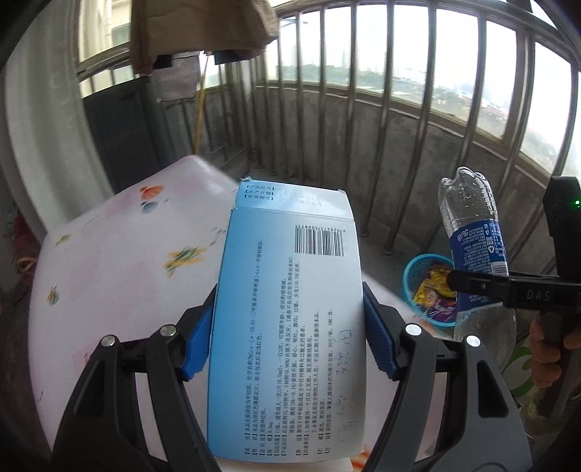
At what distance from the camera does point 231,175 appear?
Roughly 133.1 cm.
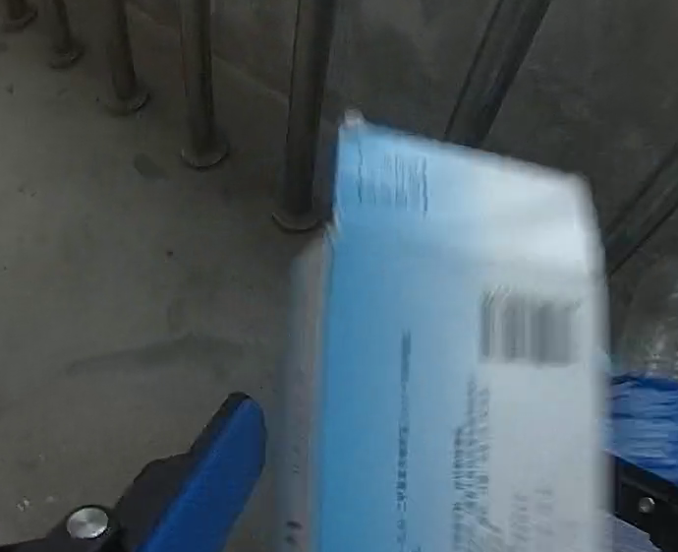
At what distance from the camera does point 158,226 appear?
Roughly 70.6 cm.
